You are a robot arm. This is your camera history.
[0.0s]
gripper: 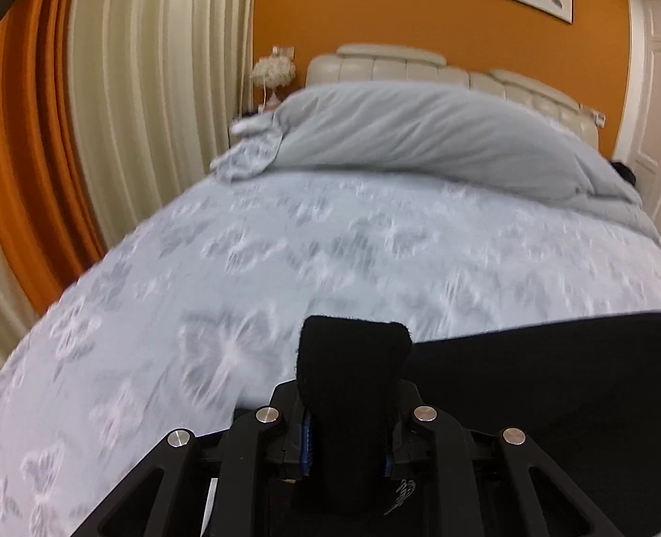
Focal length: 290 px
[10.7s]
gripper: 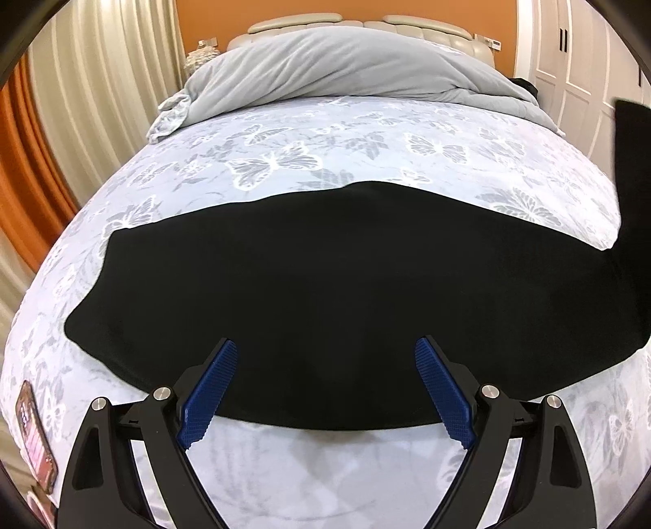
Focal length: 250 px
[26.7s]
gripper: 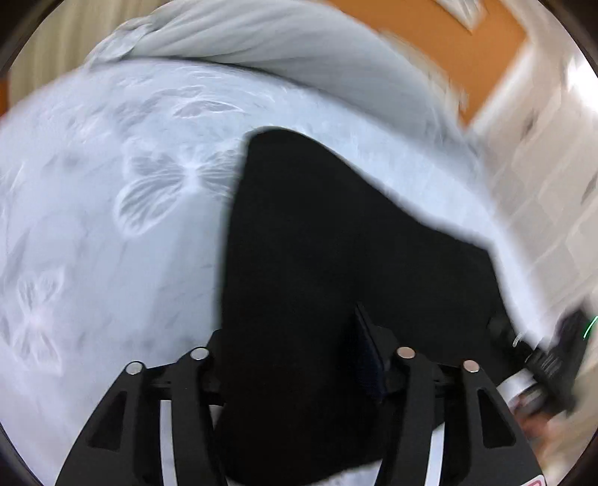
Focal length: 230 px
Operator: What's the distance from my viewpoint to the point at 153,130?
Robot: about 204 millimeters
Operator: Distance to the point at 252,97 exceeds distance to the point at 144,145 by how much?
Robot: about 178 millimeters
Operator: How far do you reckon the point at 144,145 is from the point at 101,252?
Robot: about 136 millimeters
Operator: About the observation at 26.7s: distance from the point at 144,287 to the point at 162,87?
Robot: about 375 millimeters
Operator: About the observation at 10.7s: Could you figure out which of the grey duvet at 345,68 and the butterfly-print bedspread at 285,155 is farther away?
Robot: the grey duvet
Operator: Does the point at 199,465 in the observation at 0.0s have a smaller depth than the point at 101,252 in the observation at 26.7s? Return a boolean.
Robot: true
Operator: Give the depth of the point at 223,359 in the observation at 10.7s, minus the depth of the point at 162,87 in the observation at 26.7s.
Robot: -177 millimeters
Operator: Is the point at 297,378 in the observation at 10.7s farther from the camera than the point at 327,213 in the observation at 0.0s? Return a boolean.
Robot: false
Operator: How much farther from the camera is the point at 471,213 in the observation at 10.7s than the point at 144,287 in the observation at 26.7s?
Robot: 113 millimeters
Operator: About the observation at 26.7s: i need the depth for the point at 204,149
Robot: about 218 millimeters
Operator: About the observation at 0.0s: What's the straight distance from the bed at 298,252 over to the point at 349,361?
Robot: about 354 millimeters
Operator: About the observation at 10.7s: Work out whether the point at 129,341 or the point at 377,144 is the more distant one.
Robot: the point at 377,144
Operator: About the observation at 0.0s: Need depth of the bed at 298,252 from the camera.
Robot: about 433 millimeters
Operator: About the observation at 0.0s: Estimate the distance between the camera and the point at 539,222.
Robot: about 585 millimeters
